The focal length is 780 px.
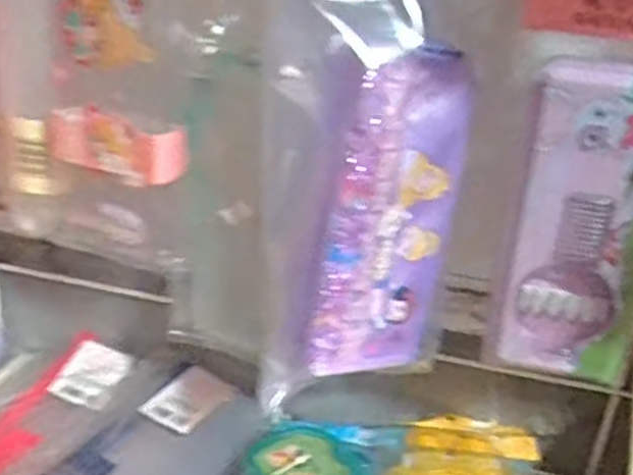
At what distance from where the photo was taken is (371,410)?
721 millimetres

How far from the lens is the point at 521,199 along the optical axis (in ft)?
1.56

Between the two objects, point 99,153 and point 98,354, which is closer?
point 99,153

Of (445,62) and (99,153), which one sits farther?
(99,153)

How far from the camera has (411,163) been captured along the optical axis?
47.3cm

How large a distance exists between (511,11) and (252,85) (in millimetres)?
160

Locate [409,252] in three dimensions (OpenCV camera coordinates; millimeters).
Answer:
(60, 10, 508)

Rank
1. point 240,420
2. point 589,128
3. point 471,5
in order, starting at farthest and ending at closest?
point 240,420 > point 471,5 > point 589,128

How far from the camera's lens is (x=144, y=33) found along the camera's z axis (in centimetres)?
48.6

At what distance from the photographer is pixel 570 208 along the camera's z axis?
471 mm

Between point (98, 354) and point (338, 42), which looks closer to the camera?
point (338, 42)

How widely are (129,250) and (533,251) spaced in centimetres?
27.3

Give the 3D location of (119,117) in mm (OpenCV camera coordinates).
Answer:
(-127, -77, 509)

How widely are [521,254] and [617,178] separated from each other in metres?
0.08

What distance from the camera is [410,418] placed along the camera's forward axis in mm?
704

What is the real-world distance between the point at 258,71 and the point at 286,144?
46mm

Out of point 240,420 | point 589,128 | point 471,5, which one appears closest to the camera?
point 589,128

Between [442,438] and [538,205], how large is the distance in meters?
0.27

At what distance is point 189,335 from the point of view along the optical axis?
2.012 ft

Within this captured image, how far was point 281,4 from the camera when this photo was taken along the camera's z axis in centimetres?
43.3

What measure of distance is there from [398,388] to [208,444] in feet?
0.56

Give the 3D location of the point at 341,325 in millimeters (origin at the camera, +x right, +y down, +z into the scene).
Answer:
(16, 56, 501)

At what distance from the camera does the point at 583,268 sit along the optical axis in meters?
0.49
